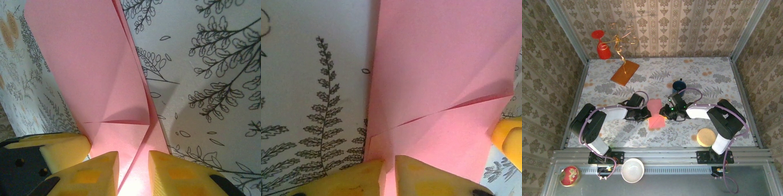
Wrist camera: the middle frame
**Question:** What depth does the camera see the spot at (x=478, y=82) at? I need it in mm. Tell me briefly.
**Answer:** The camera sees the spot at (x=478, y=82) at a depth of 113 mm.

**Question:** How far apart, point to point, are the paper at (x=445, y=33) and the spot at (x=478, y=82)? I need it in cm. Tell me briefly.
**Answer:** The distance of the paper at (x=445, y=33) from the spot at (x=478, y=82) is about 3.9 cm.

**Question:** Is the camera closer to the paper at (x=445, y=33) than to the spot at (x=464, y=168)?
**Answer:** yep

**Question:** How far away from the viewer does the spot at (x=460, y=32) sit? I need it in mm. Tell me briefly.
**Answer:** In this image, the depth of the spot at (x=460, y=32) is roughly 90 mm.

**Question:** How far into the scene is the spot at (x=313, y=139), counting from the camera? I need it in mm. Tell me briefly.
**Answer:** Measured from the camera, the spot at (x=313, y=139) is 70 mm away.

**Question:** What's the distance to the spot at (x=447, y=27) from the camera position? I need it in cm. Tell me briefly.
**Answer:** Measured from the camera, the spot at (x=447, y=27) is 8.4 cm away.

